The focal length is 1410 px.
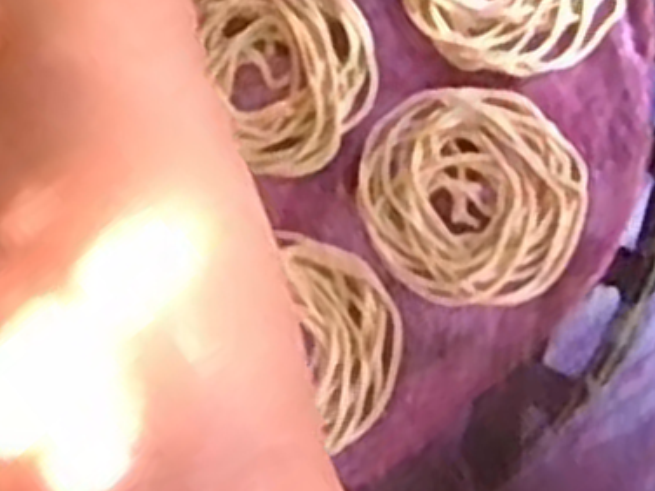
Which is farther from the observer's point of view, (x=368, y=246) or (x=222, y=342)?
(x=368, y=246)

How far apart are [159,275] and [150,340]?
0.055ft

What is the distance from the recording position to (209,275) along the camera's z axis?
0.356m

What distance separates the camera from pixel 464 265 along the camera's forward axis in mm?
456

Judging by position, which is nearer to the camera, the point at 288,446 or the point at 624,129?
the point at 288,446

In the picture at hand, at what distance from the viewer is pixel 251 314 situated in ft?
1.183

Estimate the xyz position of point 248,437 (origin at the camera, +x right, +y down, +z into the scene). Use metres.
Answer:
(-0.019, 0.047, 0.346)

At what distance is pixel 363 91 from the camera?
470 millimetres

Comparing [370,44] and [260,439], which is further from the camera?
[370,44]

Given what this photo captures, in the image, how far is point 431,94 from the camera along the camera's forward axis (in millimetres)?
465

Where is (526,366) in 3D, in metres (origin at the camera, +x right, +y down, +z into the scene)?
(0.064, 0.039, 0.452)

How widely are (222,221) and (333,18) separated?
13.2 centimetres

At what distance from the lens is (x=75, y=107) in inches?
14.30

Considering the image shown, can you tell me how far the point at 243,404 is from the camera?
13.77 inches

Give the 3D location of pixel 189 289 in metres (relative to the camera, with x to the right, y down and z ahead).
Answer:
(-0.034, 0.011, 0.351)

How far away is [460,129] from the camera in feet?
1.517

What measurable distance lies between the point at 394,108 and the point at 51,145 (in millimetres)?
140

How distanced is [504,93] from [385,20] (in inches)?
1.87

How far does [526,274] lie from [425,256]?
33 mm

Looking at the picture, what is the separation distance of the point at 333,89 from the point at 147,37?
103 millimetres

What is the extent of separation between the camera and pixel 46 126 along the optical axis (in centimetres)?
36.3
